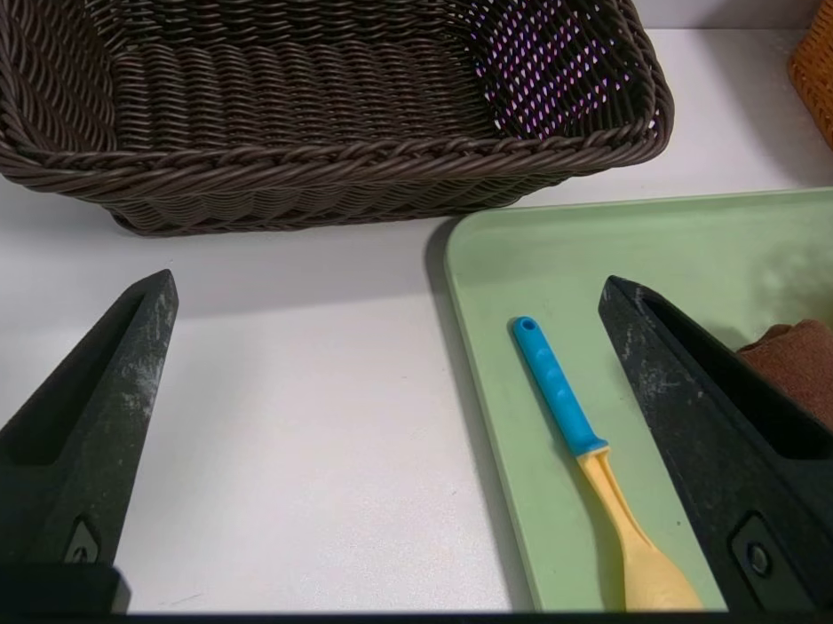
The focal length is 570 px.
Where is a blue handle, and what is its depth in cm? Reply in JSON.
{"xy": [581, 438], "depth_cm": 28.0}
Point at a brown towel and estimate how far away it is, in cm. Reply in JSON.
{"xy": [802, 359], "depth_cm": 26.1}
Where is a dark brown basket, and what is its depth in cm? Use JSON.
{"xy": [218, 107], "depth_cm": 34.1}
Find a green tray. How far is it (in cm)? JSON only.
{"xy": [758, 258], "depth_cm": 36.0}
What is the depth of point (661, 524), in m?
0.279
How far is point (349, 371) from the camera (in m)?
0.294
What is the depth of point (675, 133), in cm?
40.5
